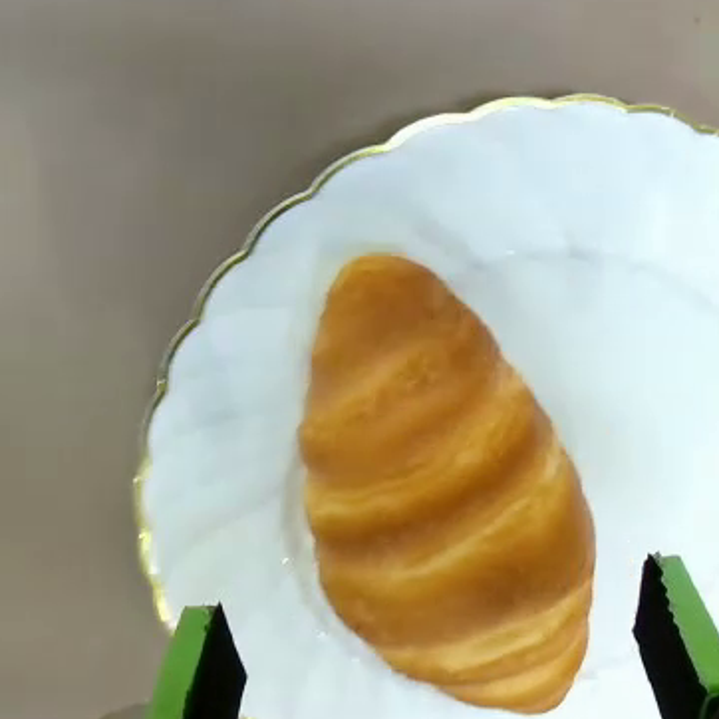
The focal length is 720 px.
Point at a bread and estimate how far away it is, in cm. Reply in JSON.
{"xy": [437, 483], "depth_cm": 15.0}
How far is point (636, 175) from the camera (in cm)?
15.7
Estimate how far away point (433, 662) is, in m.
0.16
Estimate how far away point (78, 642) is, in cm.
21.0
